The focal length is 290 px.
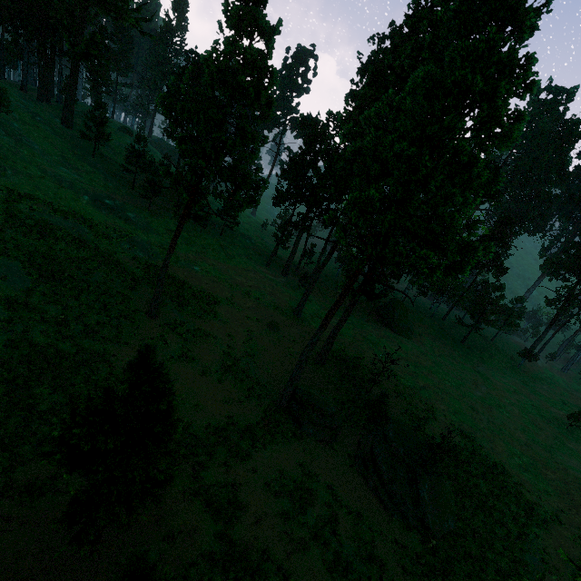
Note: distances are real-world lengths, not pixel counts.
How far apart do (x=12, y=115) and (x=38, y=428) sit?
48.3 metres

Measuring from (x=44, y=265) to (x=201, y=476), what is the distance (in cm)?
1981

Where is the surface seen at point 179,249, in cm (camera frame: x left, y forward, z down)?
(1541, 4025, -572)

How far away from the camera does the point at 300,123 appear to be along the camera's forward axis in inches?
1923

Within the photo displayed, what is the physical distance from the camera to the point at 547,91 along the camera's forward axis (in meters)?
64.3

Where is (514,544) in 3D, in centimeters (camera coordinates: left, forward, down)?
(-1619, 2102, 1836)

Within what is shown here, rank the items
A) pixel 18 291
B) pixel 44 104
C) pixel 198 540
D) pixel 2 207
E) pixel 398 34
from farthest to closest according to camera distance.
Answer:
pixel 44 104 → pixel 398 34 → pixel 2 207 → pixel 18 291 → pixel 198 540

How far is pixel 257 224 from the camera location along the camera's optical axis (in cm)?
7756

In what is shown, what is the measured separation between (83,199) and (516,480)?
180 ft

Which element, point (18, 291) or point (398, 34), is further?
point (398, 34)

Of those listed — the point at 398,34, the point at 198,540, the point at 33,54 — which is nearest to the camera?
the point at 198,540

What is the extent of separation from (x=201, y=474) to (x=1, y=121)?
154 ft

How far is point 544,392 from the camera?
53.8 metres

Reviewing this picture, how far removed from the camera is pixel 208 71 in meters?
17.4

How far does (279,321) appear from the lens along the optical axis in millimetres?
37094

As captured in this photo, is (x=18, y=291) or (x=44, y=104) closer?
(x=18, y=291)

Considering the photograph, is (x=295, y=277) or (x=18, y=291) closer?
(x=18, y=291)

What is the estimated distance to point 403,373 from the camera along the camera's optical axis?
3891 cm

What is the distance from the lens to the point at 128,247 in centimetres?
3266

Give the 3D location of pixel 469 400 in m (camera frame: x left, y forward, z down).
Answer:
(-24.53, 39.75, 15.09)

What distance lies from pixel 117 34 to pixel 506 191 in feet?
324

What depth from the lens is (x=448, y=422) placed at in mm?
32188

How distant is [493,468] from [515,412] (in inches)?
785
